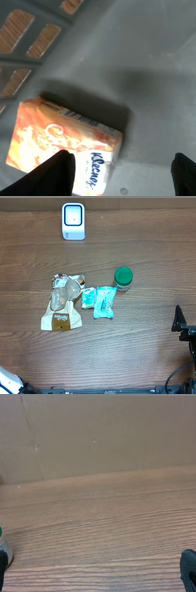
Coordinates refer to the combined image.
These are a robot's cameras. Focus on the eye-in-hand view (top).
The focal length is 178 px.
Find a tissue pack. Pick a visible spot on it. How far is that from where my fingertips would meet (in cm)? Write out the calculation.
Where the fingertips would meet: pixel (120, 161), depth ≈ 9.5 cm
Tissue pack: pixel (56, 139), depth ≈ 11.9 cm
Ahead = object depth - fingertip depth = 11.9 - 9.5 = 2.4 cm
Right of the fingertips ≈ -4.4 cm
Down from the fingertips ≈ -0.6 cm
Distance = √(ahead² + right² + down²) = √(2.4² + (-4.4)² + (-0.6)²) = 5.0 cm
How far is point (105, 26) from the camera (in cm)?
12.7
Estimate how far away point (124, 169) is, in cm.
14.5
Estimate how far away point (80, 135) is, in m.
0.118
